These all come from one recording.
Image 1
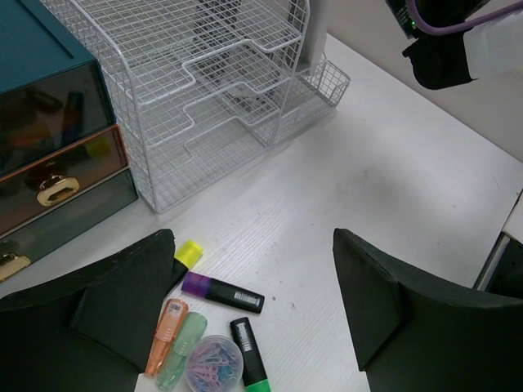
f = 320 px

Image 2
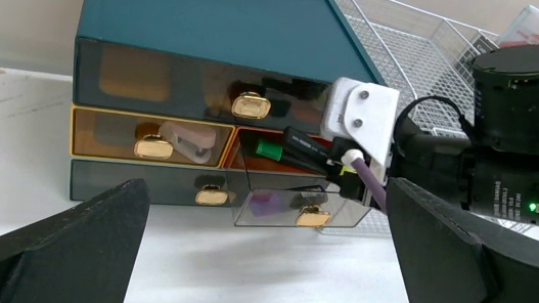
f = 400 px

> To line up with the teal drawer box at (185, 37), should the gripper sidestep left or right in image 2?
left
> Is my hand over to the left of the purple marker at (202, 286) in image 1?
nope
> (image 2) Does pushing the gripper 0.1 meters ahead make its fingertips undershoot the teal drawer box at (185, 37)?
yep
